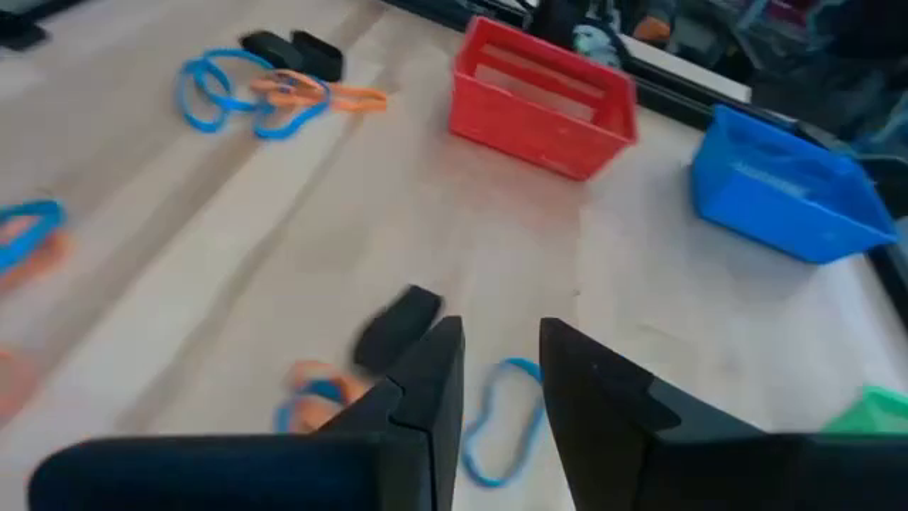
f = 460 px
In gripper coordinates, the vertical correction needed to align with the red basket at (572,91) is 5 centimeters up.
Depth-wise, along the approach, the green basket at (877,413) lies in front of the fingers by 11 centimeters.
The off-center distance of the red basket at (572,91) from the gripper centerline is 10 centimeters to the right.
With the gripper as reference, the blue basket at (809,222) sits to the right.
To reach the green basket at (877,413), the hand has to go right.
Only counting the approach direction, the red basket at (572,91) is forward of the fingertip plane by 37 centimeters.
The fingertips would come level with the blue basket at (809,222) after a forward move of 27 centimeters.
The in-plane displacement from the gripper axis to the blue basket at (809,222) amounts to 28 centimeters to the right and 5 centimeters down.
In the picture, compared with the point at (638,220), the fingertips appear lower.
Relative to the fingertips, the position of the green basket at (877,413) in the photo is lower.
